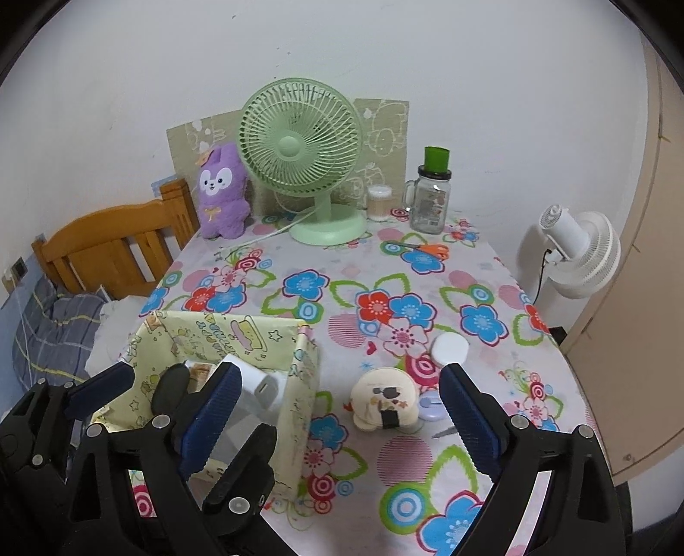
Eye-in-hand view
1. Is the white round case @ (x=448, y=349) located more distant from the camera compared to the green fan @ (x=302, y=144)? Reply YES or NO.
NO
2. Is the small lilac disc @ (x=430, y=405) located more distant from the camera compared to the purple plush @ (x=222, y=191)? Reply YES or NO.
NO
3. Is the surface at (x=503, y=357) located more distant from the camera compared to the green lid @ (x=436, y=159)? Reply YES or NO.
NO
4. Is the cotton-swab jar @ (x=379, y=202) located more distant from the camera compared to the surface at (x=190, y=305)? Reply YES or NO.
YES
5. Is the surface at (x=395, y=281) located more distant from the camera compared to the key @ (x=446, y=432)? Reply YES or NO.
YES
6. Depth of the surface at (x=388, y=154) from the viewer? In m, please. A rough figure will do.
0.59
